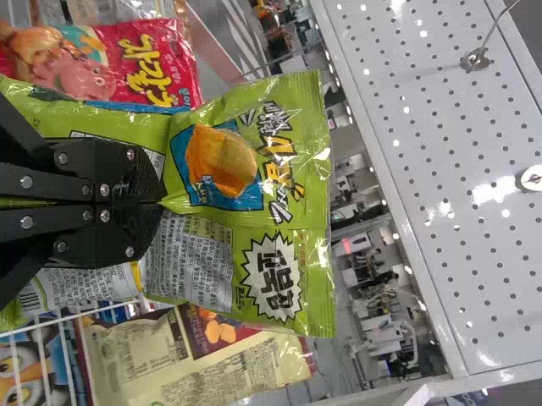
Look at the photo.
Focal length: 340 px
Pixel <504, 54> closer than 200mm to the lens?
no

Could you estimate how far pixel <383, 172> is from the camera? Use a full sentence.
The distance between the camera and pixel <383, 172> comes out to 379mm.

What is the Euclidean distance between pixel <504, 54> and pixel <451, 87>? Tell me briefly.
Straight-line distance, pixel <504, 54> to pixel <451, 87>: 63mm.

Depth reading at pixel <329, 19>? Tell me briefly.
From the lens, pixel <329, 19> is about 422mm away.

What's the depth of pixel <473, 320> in this frame? Tell me briefly.
The estimated depth of pixel <473, 320> from the camera is 339mm.

